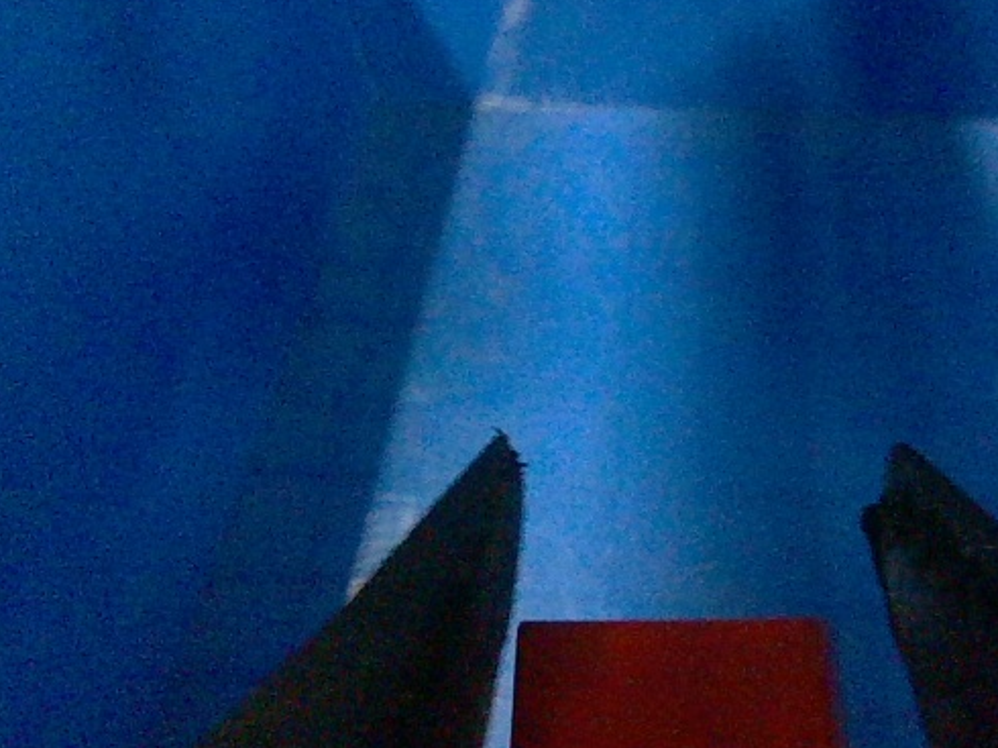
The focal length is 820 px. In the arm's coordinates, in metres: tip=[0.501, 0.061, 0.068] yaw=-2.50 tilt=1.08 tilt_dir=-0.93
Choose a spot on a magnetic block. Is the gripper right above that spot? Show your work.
Magnetic block: at (679, 683)
Spot straight below the gripper: (660, 650)
Offset right in the image ≈ -0.003 m
Offset up in the image ≈ -0.025 m
Image right, in the arm's axes = (cos(yaw), sin(yaw)) = (cos(-2.50), sin(-2.50)) = (-0.801, -0.598)
Image up, in the arm's axes = (-sin(yaw), cos(yaw)) = (0.598, -0.801)
Move = offset right · image right + offset up · image up = -0.003 · (-0.801, -0.598) + (-0.025) · (0.598, -0.801) = (-0.013, 0.022) m
New position = tip + move = (0.501, 0.061) + (-0.013, 0.022) = (0.488, 0.083) m
Distance to move = √((-0.013)² + 0.022²) = 0.026 m
Lined up (within 0.02 m)? 0.026 ≥ 0.02, so no
